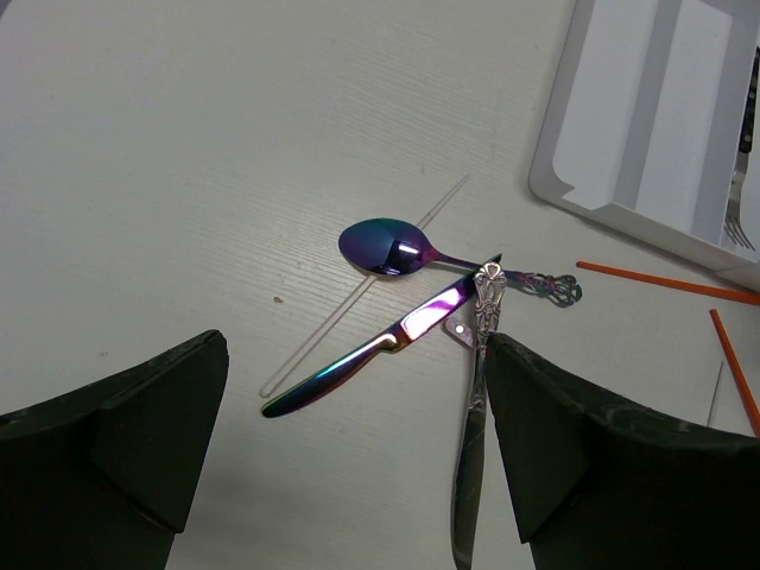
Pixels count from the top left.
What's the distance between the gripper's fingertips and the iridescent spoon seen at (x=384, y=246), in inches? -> 7.9 in, roughly.
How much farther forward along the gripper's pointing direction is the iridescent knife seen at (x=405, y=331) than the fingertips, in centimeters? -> About 11.6 cm along the axis.
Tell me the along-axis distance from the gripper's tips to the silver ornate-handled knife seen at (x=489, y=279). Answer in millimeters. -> Around 151 mm to go.
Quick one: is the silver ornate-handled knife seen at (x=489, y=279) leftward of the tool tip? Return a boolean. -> false
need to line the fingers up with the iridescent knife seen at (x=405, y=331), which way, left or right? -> Pretty sure it's right.
